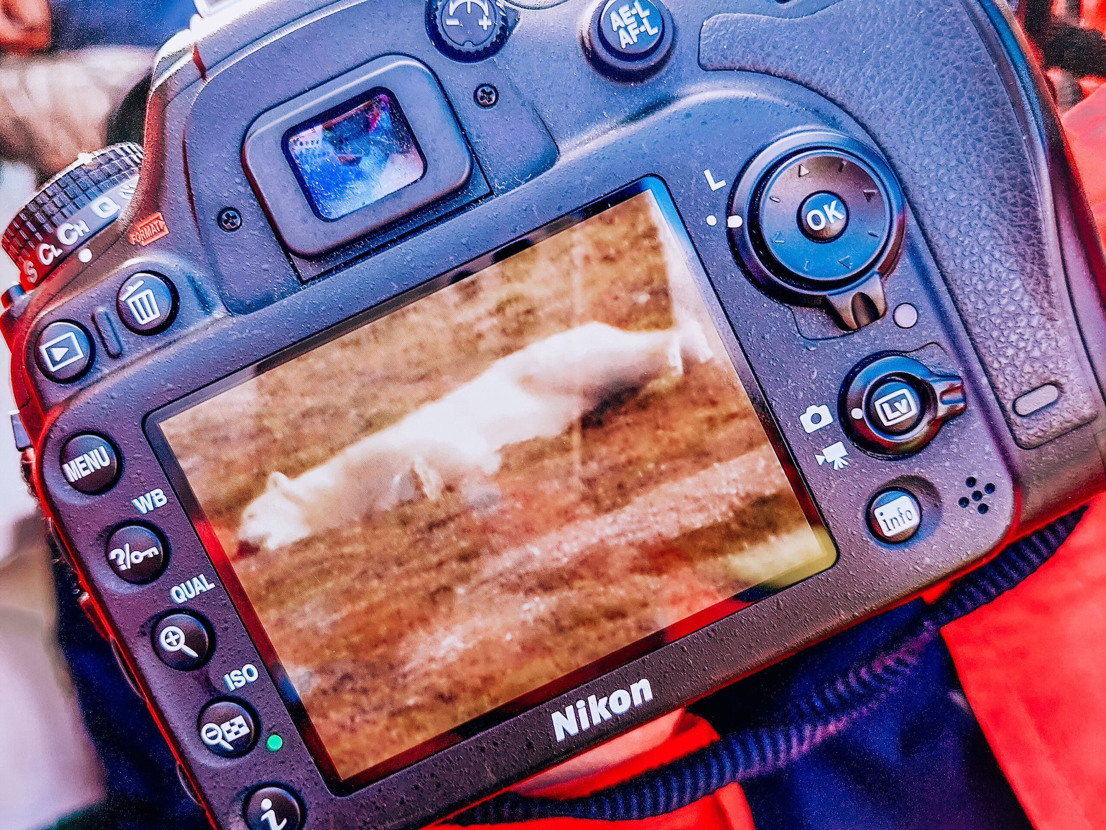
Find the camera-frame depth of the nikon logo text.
12.5 cm.
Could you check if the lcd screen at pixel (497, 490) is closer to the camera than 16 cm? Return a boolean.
True
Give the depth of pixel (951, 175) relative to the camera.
12.0 cm.
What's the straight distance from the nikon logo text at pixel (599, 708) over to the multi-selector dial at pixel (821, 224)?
6.3 cm.
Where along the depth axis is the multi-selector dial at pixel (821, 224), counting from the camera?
11.7 cm.
